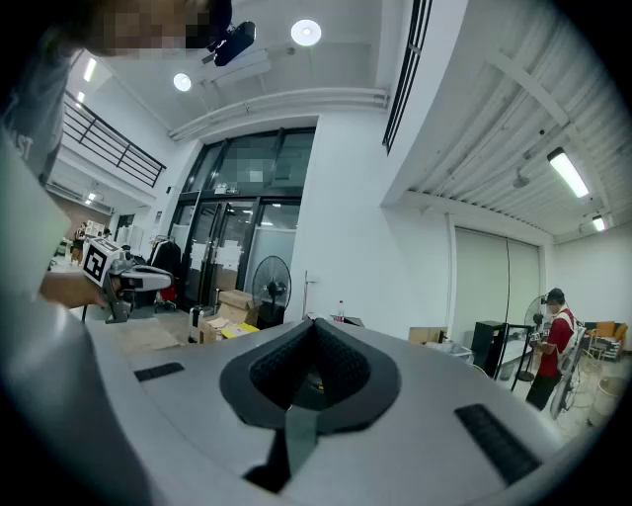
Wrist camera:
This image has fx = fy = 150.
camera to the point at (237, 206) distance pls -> 268 centimetres
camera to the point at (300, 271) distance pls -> 196 centimetres
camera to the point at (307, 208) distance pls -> 211 centimetres
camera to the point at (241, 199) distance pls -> 266 centimetres
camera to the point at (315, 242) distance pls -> 201 centimetres
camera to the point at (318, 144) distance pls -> 232 centimetres
